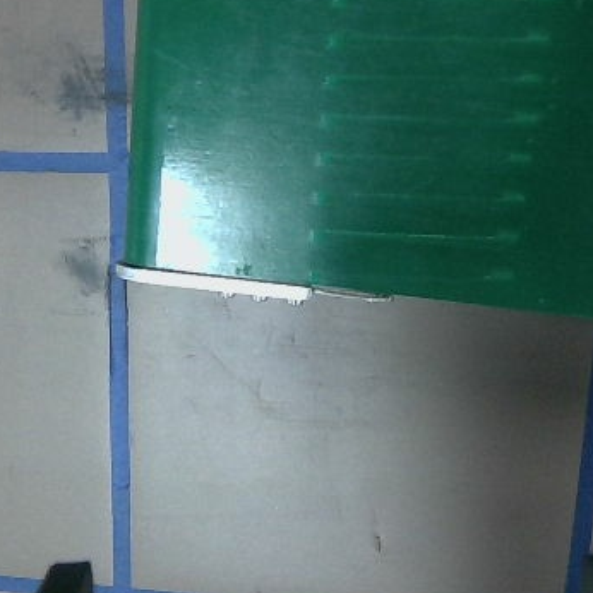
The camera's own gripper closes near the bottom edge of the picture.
### State the distance between the gripper fingertips and the green conveyor belt.
(A) 31.6 cm
(B) 20.6 cm
(B) 20.6 cm

